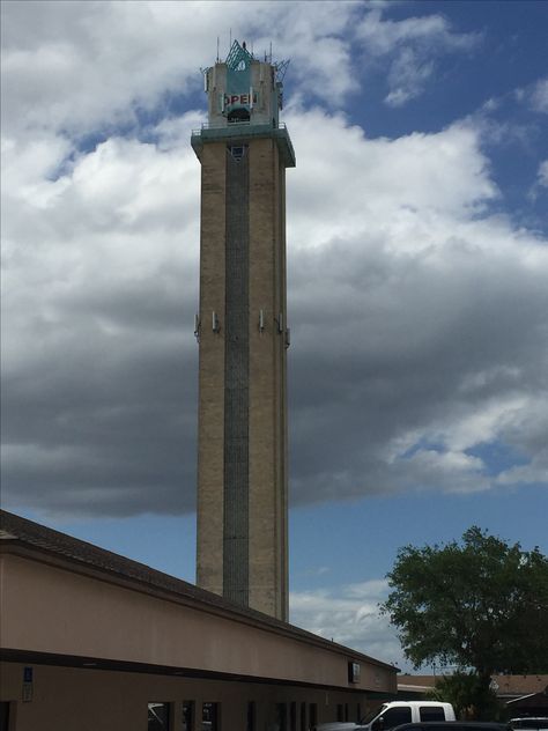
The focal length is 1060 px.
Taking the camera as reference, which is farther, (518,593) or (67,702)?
(518,593)

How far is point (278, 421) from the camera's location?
3017 inches

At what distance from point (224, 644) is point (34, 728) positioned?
17.2ft

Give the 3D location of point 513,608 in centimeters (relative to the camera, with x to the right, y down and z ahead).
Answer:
(1441, 1462, 6394)

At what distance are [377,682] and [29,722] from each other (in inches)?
1340

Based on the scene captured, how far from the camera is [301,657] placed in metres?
30.2

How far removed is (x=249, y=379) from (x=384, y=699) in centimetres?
2479

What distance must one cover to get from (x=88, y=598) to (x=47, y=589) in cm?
130

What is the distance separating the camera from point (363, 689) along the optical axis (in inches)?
1825

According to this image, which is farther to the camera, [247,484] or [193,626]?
[247,484]

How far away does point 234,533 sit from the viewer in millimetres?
74188

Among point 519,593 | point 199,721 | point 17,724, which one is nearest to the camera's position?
point 17,724

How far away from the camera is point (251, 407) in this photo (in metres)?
76.0

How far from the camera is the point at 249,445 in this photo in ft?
248

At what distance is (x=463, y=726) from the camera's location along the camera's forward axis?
21.5m

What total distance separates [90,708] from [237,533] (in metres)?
54.2

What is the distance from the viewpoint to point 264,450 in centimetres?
7512

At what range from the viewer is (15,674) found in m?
16.9

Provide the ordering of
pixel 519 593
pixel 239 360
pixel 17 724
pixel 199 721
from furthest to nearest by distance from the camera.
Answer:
pixel 239 360 > pixel 519 593 > pixel 199 721 > pixel 17 724

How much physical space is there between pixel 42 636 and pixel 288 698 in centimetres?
2716

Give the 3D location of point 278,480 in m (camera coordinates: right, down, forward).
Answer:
(0.29, 8.16, 75.50)

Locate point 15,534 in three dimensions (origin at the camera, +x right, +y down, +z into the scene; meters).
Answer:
(-3.20, 2.10, 13.18)

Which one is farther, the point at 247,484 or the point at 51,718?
the point at 247,484
